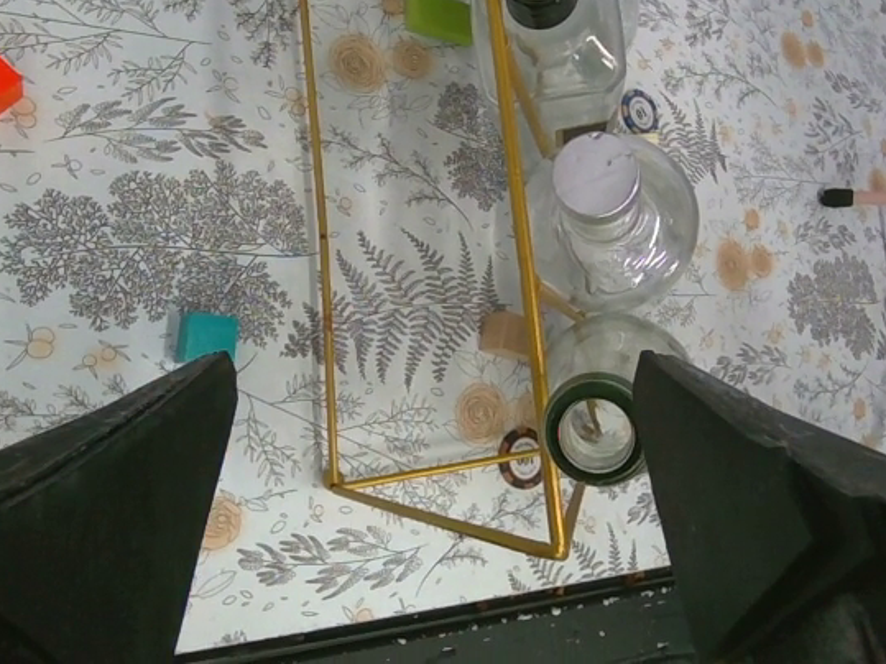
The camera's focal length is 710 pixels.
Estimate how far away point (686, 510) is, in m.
0.119
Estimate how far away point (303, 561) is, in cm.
38.5
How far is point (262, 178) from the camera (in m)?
0.407
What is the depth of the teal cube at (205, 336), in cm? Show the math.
True size: about 2.8 cm
Edge pixels: (178, 336), (237, 336)
Size in pixels = 237 - 178 = 59 px
Depth = focal length * true size / size in pixels = 710 * 2.8 / 59 = 33.7 cm
